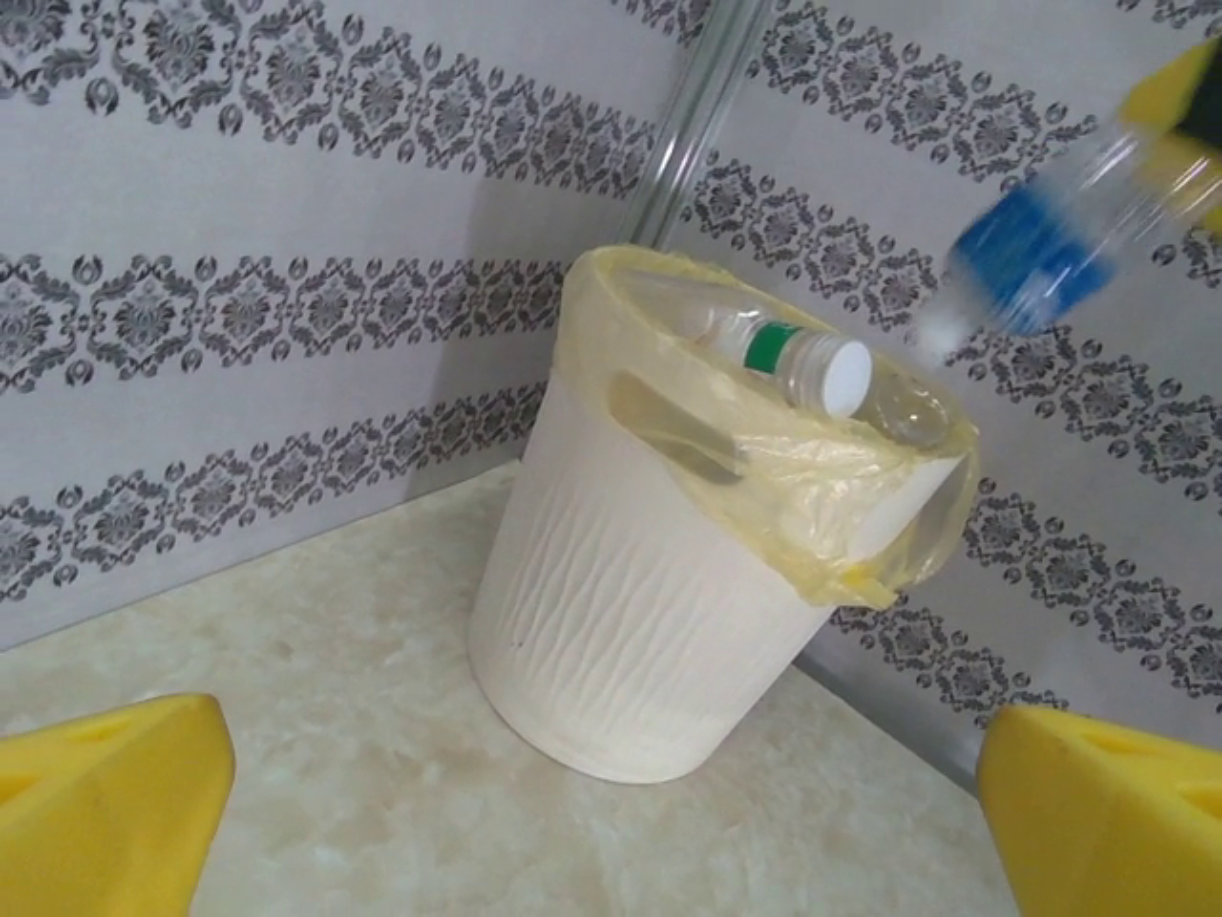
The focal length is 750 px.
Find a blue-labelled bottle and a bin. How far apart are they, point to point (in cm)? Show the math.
Blue-labelled bottle: pixel (1047, 243), depth ≈ 35.3 cm
Bin: pixel (631, 612), depth ≈ 43.9 cm
Gap in the image plane ≈ 27.2 cm
Depth gap = 43.9 − 35.3 = 8.6 cm
Straight-line distance = √(gap in the image plane² + depth gap²) = √(27.2² + 8.6²) = 28.5 cm
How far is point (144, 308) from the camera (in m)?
0.381
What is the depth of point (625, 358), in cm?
39.0
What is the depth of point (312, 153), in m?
0.410
